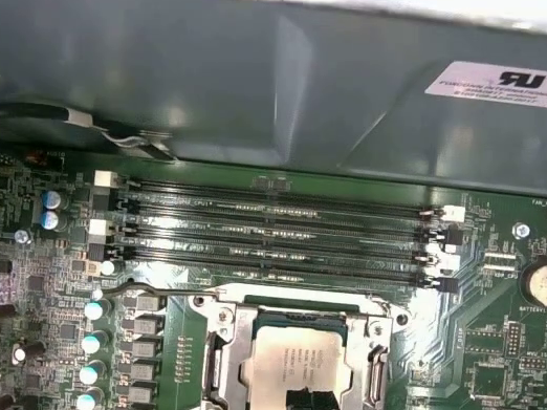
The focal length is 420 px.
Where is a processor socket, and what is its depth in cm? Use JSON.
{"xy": [326, 343], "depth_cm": 18.7}
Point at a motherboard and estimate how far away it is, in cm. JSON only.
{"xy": [143, 302], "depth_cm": 18.7}
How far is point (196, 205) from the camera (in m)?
0.191
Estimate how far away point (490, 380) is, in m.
0.198
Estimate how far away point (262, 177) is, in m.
0.192
